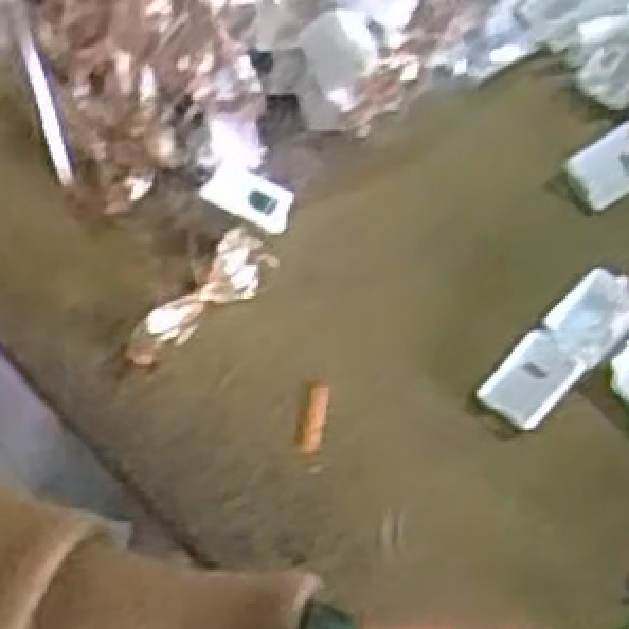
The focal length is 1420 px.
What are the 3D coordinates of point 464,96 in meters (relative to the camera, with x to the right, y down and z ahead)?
(0.050, -0.073, 0.478)

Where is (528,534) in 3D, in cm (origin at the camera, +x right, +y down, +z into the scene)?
(6.0, 6.2, 39.5)

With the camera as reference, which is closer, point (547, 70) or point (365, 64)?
point (365, 64)

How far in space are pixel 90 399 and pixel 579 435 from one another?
0.146 meters

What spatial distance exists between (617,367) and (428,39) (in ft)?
0.428

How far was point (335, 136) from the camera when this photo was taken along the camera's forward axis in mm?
469

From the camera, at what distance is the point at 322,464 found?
0.409m

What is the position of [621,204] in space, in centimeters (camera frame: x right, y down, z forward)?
(9.7, -3.5, 44.7)

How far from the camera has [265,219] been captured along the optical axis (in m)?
0.440

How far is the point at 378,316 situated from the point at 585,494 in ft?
0.280

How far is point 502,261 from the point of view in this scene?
0.442 meters

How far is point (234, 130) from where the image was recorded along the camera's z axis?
0.459 meters

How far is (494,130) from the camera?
47.1cm

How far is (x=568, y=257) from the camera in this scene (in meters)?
0.441

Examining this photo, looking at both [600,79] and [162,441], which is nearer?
[162,441]

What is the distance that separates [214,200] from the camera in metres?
0.440

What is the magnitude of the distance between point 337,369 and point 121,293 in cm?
7.4

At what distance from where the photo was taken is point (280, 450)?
413 millimetres

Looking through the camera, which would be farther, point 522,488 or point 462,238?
point 462,238

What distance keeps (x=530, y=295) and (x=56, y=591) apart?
0.683ft

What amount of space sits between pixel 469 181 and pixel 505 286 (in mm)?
42
